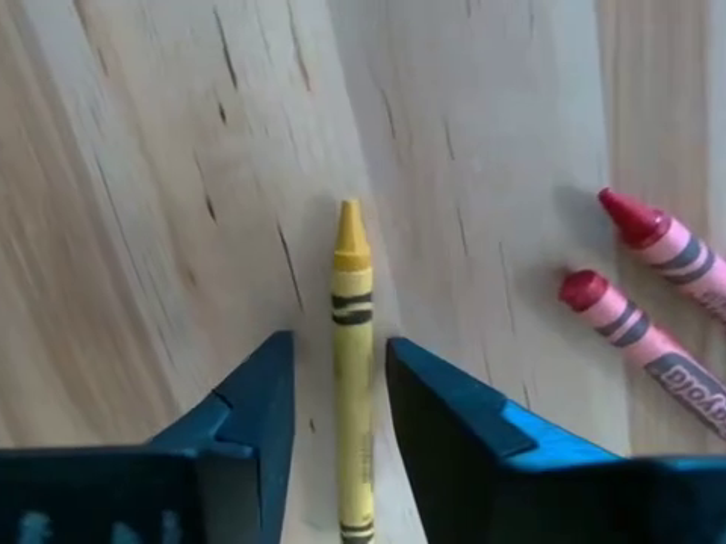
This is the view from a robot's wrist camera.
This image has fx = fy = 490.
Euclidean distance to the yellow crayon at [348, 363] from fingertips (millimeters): 12
